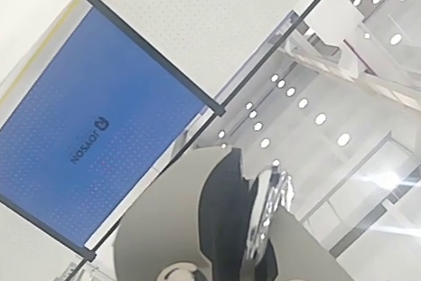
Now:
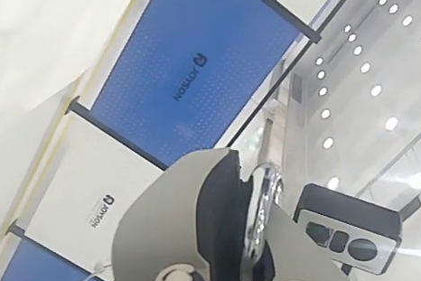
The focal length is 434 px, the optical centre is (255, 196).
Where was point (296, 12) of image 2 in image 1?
[202, 86]
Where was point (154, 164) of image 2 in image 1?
[41, 229]
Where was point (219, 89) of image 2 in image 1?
[120, 155]
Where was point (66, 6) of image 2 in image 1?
out of view
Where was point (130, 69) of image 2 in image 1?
[24, 127]
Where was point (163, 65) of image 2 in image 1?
[61, 126]
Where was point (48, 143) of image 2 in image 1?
out of view
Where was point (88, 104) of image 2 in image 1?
out of view
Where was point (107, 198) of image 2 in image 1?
out of view
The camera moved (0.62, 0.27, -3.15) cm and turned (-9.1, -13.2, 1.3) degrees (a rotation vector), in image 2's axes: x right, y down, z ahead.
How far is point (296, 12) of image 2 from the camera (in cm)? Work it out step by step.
In image 1: (202, 86)
Lens distortion: small
Corrected for the turn = (202, 86) rotated by (9.1, 13.2, -1.3) degrees = (299, 9)
Disparity in x = 299 - 296 = 3 px, too small to triangulate
Depth by eye ~ 284.1 cm
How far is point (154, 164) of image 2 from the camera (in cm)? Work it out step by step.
In image 1: (41, 229)
Lens distortion: small
Corrected for the turn = (41, 229) rotated by (9.1, 13.2, -1.3) degrees = (155, 163)
Disparity in x = 155 - 154 = 1 px, too small to triangulate
Depth by eye ~ 369.7 cm
